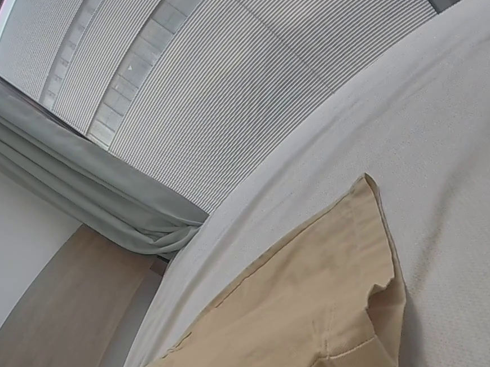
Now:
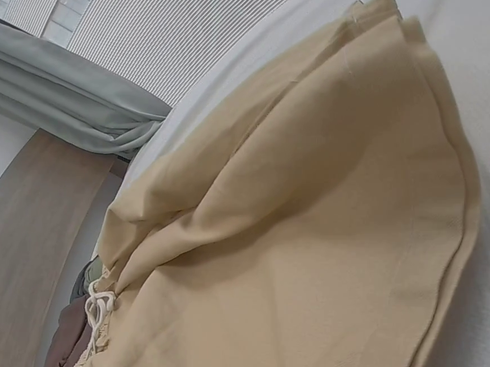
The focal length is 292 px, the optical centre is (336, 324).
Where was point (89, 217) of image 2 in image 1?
[127, 316]
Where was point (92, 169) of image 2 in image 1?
[132, 267]
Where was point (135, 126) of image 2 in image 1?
[173, 230]
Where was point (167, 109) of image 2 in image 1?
[203, 216]
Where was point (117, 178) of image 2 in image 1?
[155, 278]
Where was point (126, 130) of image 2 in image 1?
[165, 233]
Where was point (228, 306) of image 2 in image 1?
out of view
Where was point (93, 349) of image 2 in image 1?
out of view
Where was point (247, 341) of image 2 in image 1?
out of view
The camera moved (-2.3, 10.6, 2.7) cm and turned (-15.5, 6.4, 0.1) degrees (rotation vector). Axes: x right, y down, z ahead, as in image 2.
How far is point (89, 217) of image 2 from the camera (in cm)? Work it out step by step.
Same point in image 1: (127, 316)
Lens distortion: too large to triangulate
Estimated depth ≈ 86.8 cm
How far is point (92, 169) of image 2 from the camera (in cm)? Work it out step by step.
Same point in image 1: (132, 267)
Lens distortion: too large to triangulate
Estimated depth ≈ 89.7 cm
